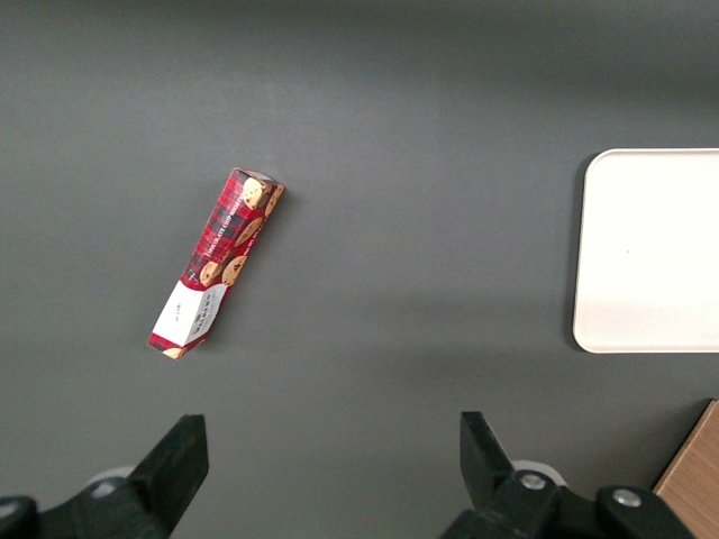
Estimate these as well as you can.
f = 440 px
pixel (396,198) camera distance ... 0.53 m
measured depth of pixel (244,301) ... 0.55 m
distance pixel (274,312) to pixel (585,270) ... 0.40 m
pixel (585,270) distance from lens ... 0.55 m
